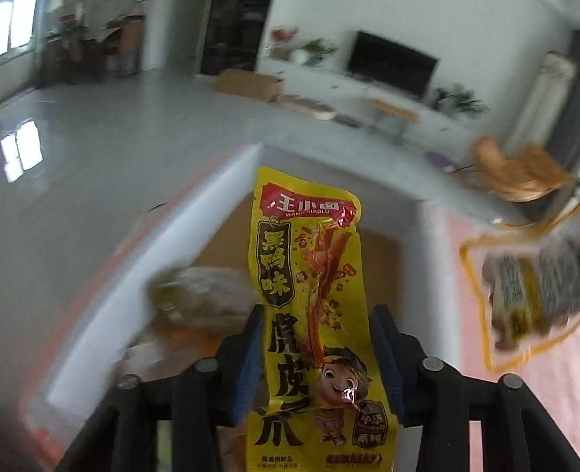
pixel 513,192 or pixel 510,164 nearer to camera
pixel 513,192
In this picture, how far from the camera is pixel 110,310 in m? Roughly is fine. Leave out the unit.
0.2
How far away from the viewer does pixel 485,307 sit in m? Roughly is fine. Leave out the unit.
0.4
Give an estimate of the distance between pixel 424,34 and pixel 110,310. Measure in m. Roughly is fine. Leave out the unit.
3.2
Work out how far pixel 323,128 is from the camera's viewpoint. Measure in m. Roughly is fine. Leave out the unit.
2.3
